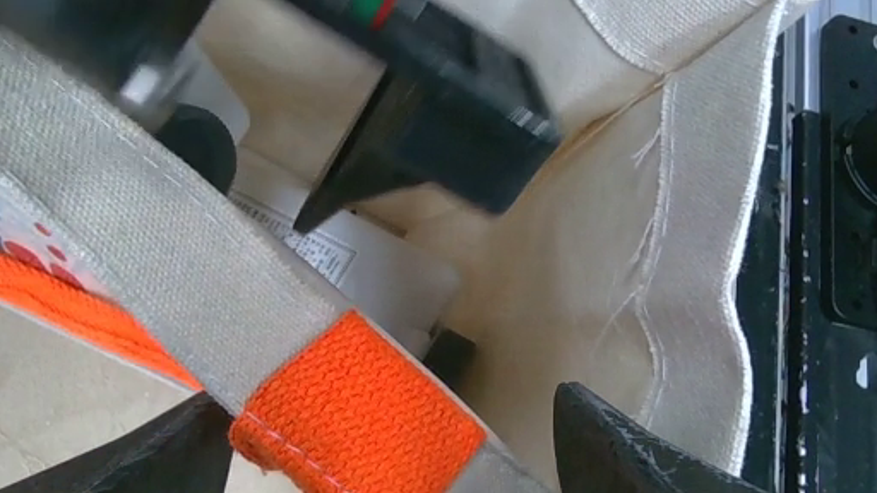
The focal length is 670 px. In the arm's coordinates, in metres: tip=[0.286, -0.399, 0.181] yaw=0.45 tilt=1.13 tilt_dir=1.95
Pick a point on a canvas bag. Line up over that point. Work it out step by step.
Canvas bag: at (252, 334)
Spot straight below the gripper: (393, 401)
Offset right in the image ~ -0.028 m
Offset up in the image ~ 0.007 m
Image right, in the arm's axes = (cos(yaw), sin(yaw)) = (cos(0.45), sin(0.45)) = (0.900, 0.435)
Image up, in the arm's axes = (-sin(yaw), cos(yaw)) = (-0.435, 0.900)
Move = offset right * image right + offset up * image up = -0.028 * (0.900, 0.435) + 0.007 * (-0.435, 0.900) = (-0.028, -0.006) m
New position = tip + move = (0.286, -0.399) + (-0.028, -0.006) = (0.258, -0.405) m
Length of the move = sqrt((-0.028)**2 + (-0.006)**2) = 0.029 m
Lined up before the move (within 0.02 m)? 0.029 >= 0.02, so no
